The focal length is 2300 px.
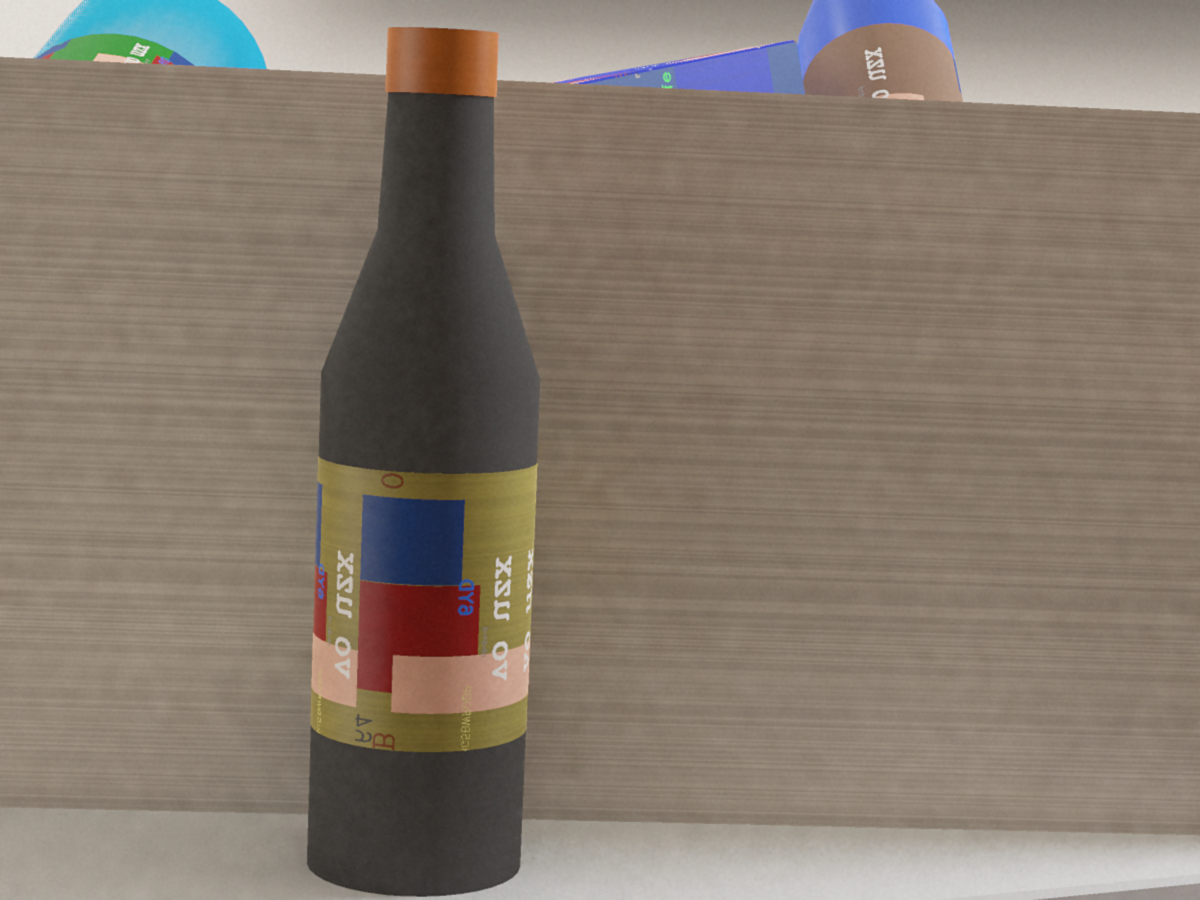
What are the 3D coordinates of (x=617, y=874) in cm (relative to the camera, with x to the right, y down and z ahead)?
(0.5, 11.9, 64.6)

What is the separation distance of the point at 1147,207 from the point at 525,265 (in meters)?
0.186

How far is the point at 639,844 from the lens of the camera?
676mm

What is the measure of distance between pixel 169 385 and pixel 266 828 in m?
0.133

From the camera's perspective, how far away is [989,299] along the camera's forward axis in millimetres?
685

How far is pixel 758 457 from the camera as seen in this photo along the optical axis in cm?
68.6

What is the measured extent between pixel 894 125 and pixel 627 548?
0.147 meters

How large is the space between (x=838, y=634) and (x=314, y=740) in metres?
0.164

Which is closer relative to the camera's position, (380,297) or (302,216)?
(380,297)

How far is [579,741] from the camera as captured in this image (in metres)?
0.694

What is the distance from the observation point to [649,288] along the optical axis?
0.677 metres

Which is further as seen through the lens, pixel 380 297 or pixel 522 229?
pixel 522 229

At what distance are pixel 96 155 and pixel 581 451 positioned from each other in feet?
0.539

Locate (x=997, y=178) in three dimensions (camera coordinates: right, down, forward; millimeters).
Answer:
(117, -80, 680)

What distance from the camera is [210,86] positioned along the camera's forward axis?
2.168 ft

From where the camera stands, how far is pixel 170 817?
0.681 meters

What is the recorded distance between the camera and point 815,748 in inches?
27.51

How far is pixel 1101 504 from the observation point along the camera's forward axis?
0.695m

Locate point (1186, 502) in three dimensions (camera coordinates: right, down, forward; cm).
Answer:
(17.7, 1.6, 69.7)

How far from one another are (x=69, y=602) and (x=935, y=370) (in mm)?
265
